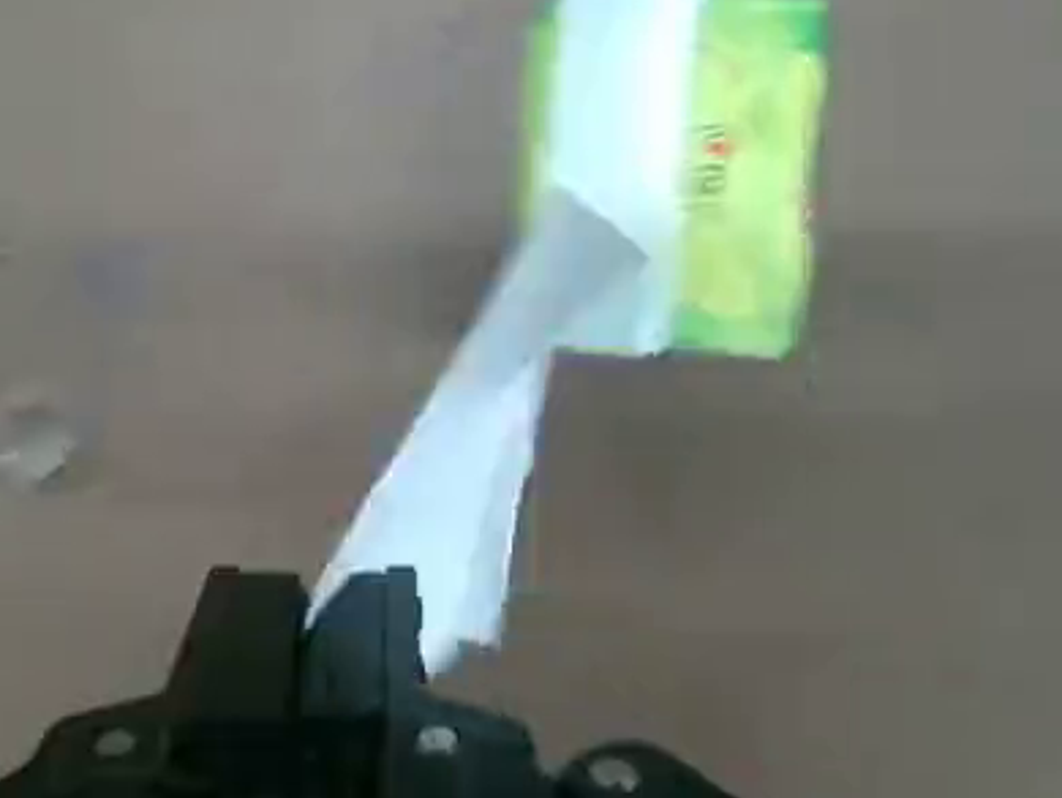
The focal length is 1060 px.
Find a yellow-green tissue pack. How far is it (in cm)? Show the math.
Location: (676, 83)
Edges: (525, 158), (811, 171)
Span in pixels = √((811 − 525)² + (171 − 158)²) = 286 px
Actual span ≈ 10.1 cm
Depth = focal length × actual span ÷ span in pixels = 1060 × 10.1 ÷ 286 = 37.4 cm
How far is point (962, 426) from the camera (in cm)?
41.7
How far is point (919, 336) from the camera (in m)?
0.415
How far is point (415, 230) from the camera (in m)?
0.437
